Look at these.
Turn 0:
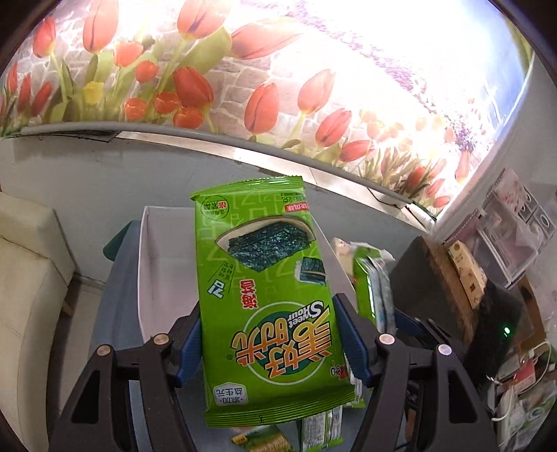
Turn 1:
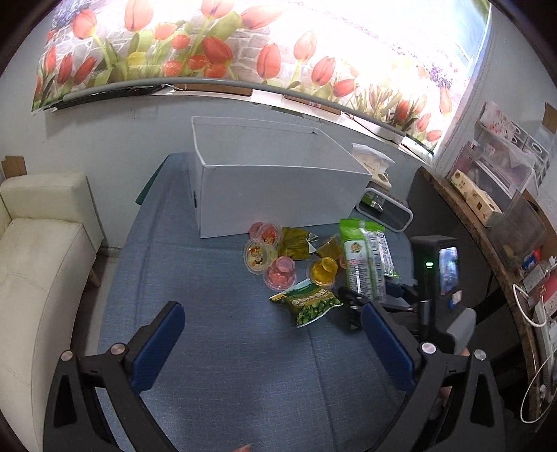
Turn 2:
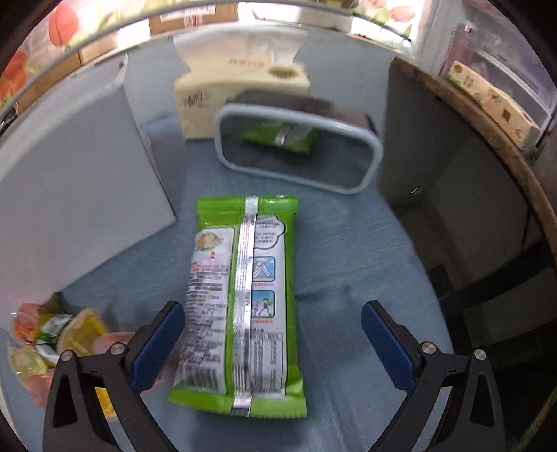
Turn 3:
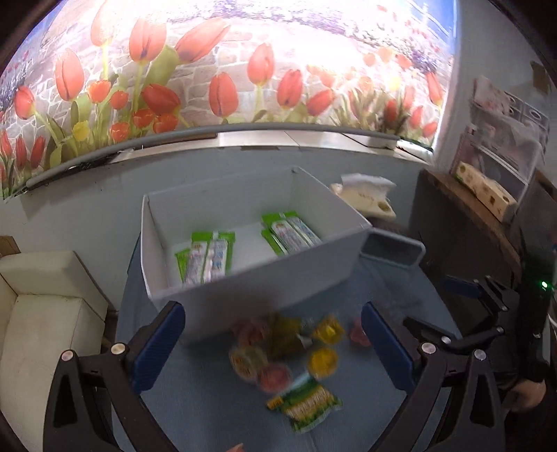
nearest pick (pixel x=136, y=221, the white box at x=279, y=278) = The white box at x=279, y=278
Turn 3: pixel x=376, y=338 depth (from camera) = 8.8 cm
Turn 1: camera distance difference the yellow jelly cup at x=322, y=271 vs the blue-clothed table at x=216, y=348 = 9.2 cm
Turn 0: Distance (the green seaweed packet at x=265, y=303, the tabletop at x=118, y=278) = 31.5 cm
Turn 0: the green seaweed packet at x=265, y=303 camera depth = 10.4 cm
